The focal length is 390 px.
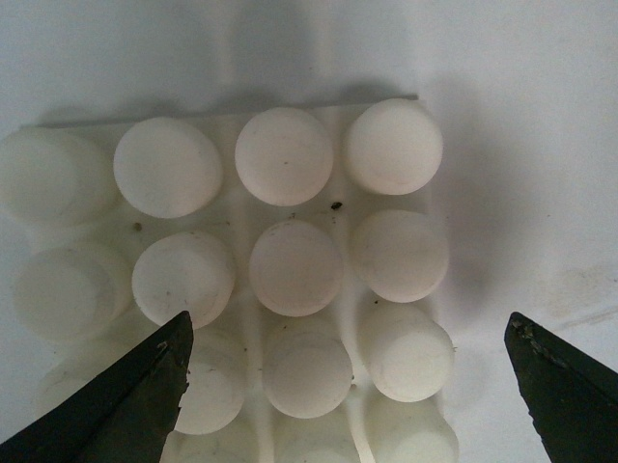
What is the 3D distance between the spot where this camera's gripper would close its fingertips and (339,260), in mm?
20

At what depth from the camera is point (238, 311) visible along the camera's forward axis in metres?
0.127

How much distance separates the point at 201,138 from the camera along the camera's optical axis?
0.110 meters

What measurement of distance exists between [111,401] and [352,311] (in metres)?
0.083

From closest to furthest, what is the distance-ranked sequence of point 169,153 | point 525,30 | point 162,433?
1. point 162,433
2. point 169,153
3. point 525,30

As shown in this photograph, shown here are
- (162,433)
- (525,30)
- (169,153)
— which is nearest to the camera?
(162,433)

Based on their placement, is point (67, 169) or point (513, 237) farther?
point (513, 237)

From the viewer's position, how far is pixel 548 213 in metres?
0.140

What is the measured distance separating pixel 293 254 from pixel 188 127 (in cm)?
4.6

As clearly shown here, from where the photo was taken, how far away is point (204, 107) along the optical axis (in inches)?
4.83

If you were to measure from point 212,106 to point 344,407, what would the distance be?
0.367 feet

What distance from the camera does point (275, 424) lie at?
0.437 feet

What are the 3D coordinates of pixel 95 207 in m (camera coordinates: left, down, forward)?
(0.063, -0.008, 0.113)

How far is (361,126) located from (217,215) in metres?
0.053

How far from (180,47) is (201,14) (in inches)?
0.48

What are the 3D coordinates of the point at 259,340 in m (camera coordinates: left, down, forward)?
(0.017, 0.035, 0.129)

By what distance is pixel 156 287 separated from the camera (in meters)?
0.106

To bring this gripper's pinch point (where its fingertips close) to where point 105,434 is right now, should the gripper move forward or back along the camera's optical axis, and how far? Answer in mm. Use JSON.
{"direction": "back", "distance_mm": 35}

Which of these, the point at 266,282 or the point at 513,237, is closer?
the point at 266,282

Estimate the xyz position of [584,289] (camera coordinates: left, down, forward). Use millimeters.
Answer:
(-105, 20, 145)

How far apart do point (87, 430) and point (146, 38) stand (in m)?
0.111

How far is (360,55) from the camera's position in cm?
12.6

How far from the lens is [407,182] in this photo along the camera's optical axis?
11.3cm

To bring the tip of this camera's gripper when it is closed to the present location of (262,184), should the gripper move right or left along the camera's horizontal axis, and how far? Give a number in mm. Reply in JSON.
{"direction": "left", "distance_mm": 21}

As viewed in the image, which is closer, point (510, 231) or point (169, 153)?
point (169, 153)

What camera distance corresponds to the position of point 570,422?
78 mm

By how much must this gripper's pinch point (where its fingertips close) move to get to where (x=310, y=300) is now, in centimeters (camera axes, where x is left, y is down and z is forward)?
(0.8, -0.4, 1.0)
